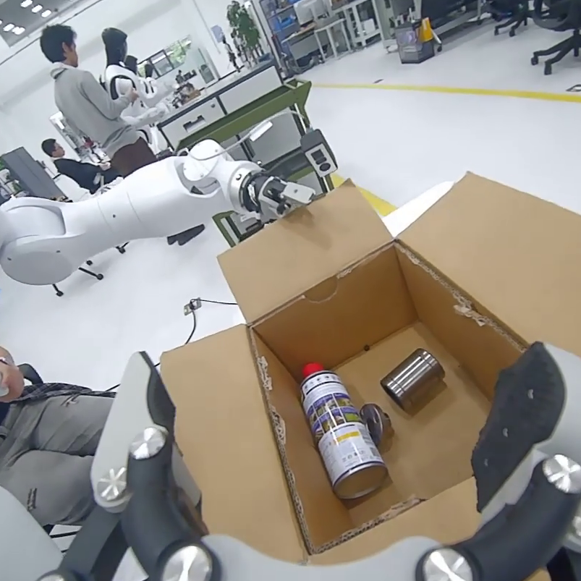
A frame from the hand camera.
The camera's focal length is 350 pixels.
Which way, left or right, should you tell someone standing in front of the camera and facing it to turn so the short metal cylinder @ (417, 377) is straight ahead?
(1) left (2) right
1
Which way should I slide the crop box to centre the box @ (497, 270), right or left?
(1) left (2) right
2
If this photo were rotated 180 degrees, which would then sit nearer the top edge, the short metal cylinder @ (417, 377) or the spray can @ (355, 467)?
(1) the spray can (2) the short metal cylinder
1
